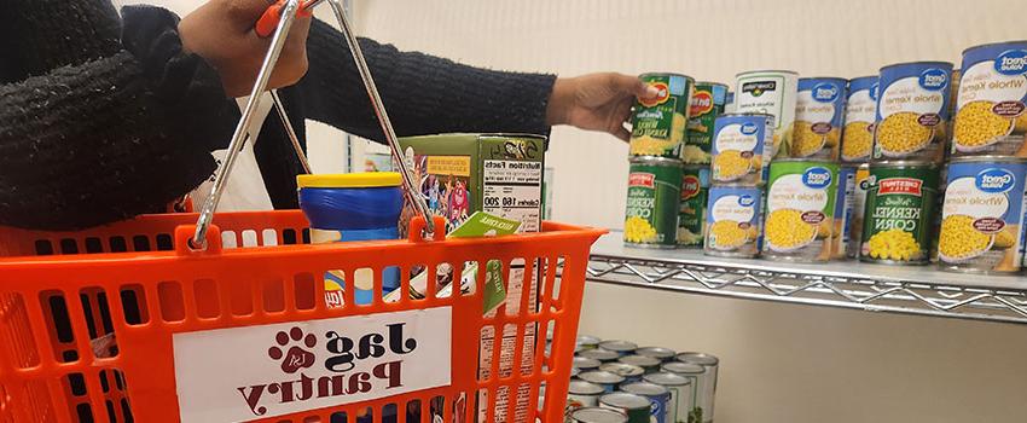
**How far does the black knit sweater sleeve at column 417, row 91 lie from the point of view of this shot?**
88.6 cm

**Is the distance from the camera to the great value can at column 912, row 111 smaller than the distance from the camera to the point at column 453, row 334?**
no

**Camera-to-canned corn at column 899, row 213 range?**
79.0 cm

**What depth does the camera see the point at column 241, row 74 at?**
44.5 cm

**How far into the scene is the point at column 336, row 328, counting from the camera?**
42.4 cm

**Depth reading at the point at column 221, row 13?**
42.5 cm

